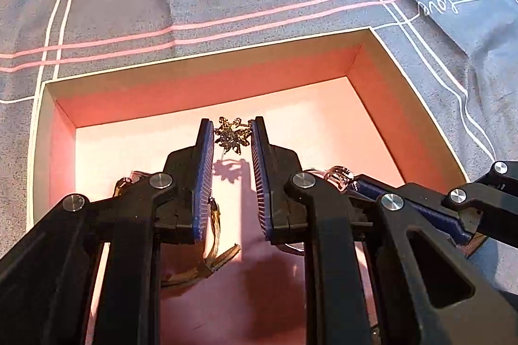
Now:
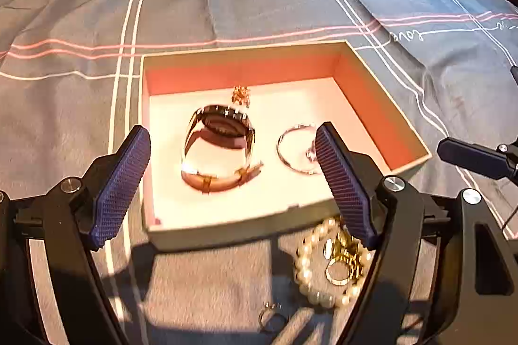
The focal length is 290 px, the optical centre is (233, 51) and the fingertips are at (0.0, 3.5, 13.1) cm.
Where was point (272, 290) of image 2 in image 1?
out of view
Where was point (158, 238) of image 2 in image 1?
out of view
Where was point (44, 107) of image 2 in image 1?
out of view
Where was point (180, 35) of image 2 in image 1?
[123, 22]
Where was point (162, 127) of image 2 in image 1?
[92, 179]
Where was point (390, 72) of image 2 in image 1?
[424, 64]
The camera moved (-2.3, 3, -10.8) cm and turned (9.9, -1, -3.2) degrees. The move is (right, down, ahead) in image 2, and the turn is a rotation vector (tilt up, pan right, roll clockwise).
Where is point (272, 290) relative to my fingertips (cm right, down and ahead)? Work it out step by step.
Same point in image 1: out of view, so can't triangulate
Depth ≈ 13.6 cm
Right of the camera ≈ 2.5 cm
Down from the camera ≈ 15.1 cm
Offset = (right, down, depth) − fingertips = (2.5, 15.1, 13.6) − (0.0, 3.5, 13.1) = (2.5, 11.6, 0.5) cm
Between the fingers? no
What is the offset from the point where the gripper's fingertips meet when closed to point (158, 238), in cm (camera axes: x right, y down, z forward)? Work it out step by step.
Same point in image 1: out of view, so can't triangulate
Depth ≈ 13.4 cm
Right of the camera ≈ -4.2 cm
Down from the camera ≈ 10.5 cm
Offset = (right, down, depth) − fingertips = (-4.2, 10.5, 13.4) − (0.0, 3.5, 13.1) = (-4.2, 7.0, 0.3) cm
Between the fingers? no
